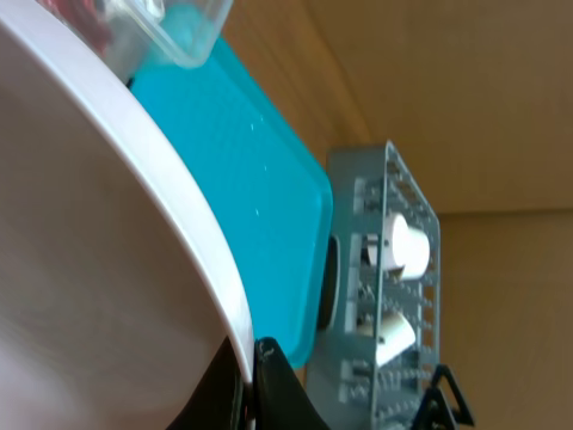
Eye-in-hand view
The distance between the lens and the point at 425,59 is 0.718 metres.
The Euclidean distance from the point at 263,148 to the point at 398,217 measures 0.326 metres.
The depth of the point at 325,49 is 0.694 metres.
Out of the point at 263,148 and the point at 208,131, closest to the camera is the point at 208,131.
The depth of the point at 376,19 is 0.664 metres.
